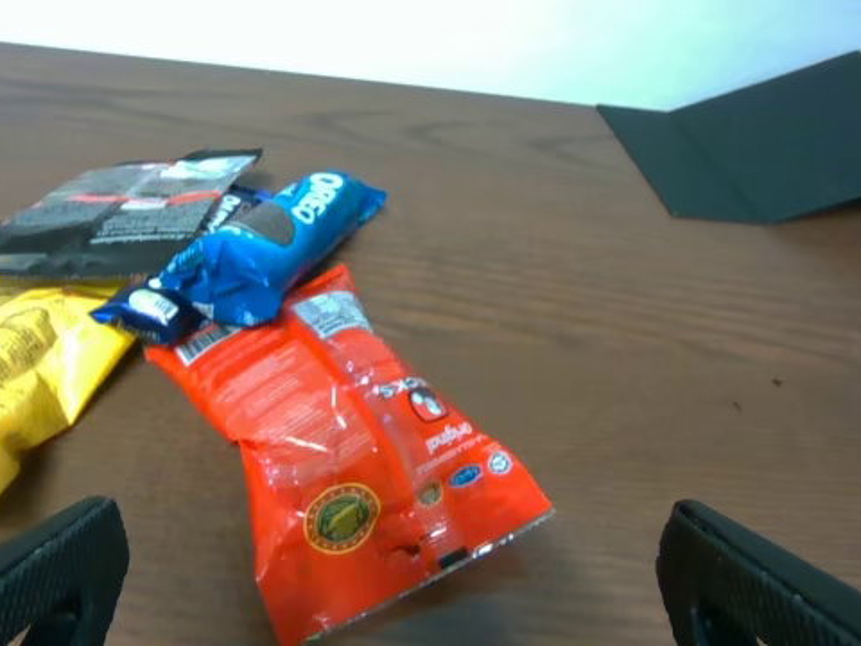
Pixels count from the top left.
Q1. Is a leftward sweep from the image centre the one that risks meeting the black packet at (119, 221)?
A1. yes

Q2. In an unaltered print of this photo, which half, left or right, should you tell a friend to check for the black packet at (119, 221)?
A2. left

